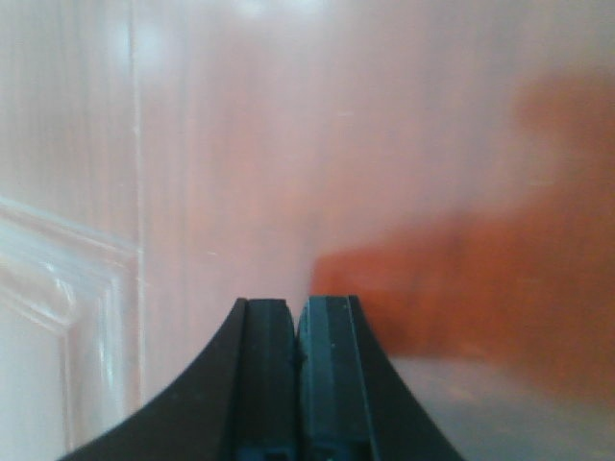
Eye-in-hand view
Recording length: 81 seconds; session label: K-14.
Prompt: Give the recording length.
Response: The recording length is 81 seconds.

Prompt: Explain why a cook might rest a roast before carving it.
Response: Resting lets the meat hold on to more of its juices when it is cut.

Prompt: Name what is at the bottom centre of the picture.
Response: Two dark gripper fingers.

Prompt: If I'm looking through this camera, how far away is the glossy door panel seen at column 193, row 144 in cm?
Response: 14 cm

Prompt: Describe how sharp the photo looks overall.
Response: Soft and somewhat blurry.

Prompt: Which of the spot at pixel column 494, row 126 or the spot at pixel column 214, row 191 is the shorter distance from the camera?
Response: the spot at pixel column 494, row 126

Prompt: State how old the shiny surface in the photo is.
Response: Can't tell from the photo.

